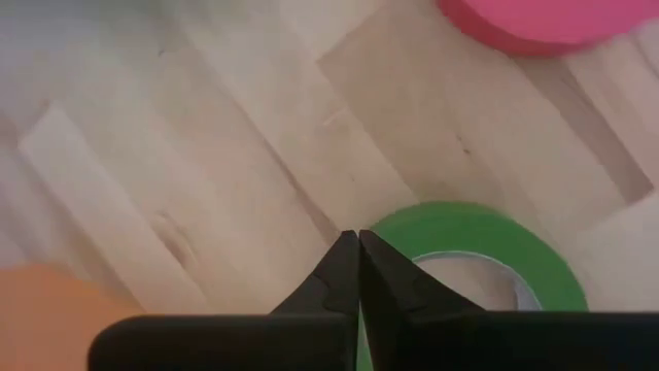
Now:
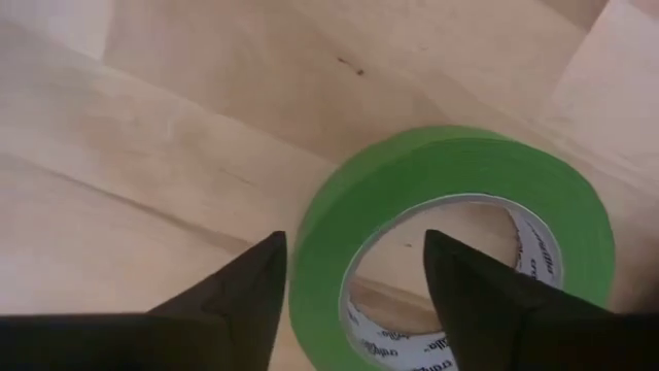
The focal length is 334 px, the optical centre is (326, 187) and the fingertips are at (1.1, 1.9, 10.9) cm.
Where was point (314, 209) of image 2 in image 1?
[388, 221]
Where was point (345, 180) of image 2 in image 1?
[419, 214]
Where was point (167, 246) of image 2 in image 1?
[275, 193]
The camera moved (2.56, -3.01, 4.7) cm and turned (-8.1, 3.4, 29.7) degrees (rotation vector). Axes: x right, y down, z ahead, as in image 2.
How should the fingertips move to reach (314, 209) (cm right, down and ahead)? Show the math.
Match in image 1: (388, 221)
Lens distortion: small
Corrected for the turn = (388, 221) rotated by (8.1, -3.4, -29.7) degrees = (365, 146)
Shift in y = 146 - 209 = -63 px
Pixels from centre = 146 - 187 = -41 px
Depth = (focal length · move down - pixels from centre · move ahead) / shift = (334 · (-3.01) - (-41) · 4.7) / (-63) = (-1005.34 - (-192.7)) / (-63) = -812.64 / (-63) = 12.9 cm
Right of the camera = (x - centre x) · depth / focal length = (314 - 326) · 12.9 / 334 = -0.5 cm
Down from the camera = (y - centre y) · depth / focal length = (209 - 187) · 12.9 / 334 = 0.8 cm
From the fingertips = (right, down, depth) - fingertips = (-0.5, 0.8, 12.9) - (1.1, 1.9, 10.9) = (-1.6, -1.1, 2.0) cm
Between the fingers? no
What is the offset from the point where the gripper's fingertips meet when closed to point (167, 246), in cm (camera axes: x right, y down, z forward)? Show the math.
Match in image 1: (275, 193)
Lens distortion: small
Corrected for the turn = (275, 193) rotated by (8.1, -3.4, -29.7) degrees = (253, 177)
Shift in x = 253 - 167 = 86 px
Pixels from centre = 253 - 326 = -73 px
Depth = (focal length · move right - pixels from centre · move ahead) / shift = (334 · 2.56 - (-73) · 4.7) / 86 = (855.04 - (-343.1)) / 86 = 1198.14 / 86 = 13.9 cm
Right of the camera = (x - centre x) · depth / focal length = (167 - 326) · 13.9 / 334 = -6.6 cm
Down from the camera = (y - centre y) · depth / focal length = (246 - 187) · 13.9 / 334 = 2.5 cm
From the fingertips = (right, down, depth) - fingertips = (-6.6, 2.5, 13.9) - (1.1, 1.9, 10.9) = (-7.7, 0.6, 3.0) cm
Between the fingers? no
